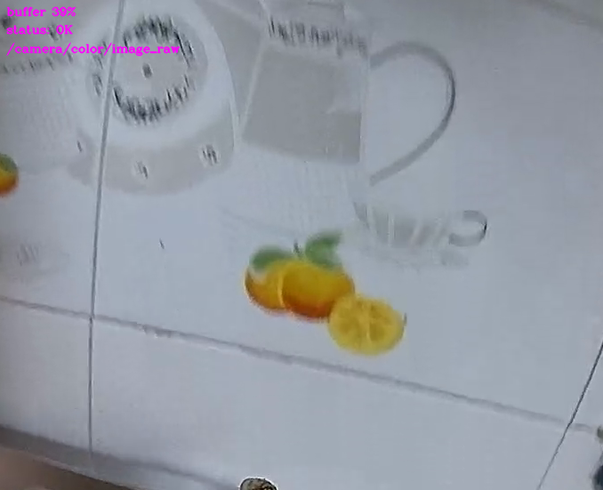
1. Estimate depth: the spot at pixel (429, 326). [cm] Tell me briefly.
Estimated at 32.3 cm.
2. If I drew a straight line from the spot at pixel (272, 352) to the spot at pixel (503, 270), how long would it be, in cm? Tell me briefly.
Around 15.1 cm.
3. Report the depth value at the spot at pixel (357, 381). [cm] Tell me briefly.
33.6 cm.
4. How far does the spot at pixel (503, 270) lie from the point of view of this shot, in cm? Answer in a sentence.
The depth is 31.1 cm.
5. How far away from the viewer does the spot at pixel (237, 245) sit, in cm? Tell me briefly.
Approximately 32.4 cm.
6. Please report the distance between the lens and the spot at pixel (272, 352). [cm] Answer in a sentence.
I'd say 33.7 cm.
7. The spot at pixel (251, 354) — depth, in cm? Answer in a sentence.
I'd say 33.9 cm.
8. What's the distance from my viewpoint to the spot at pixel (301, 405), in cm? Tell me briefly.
Roughly 34.3 cm from the viewpoint.
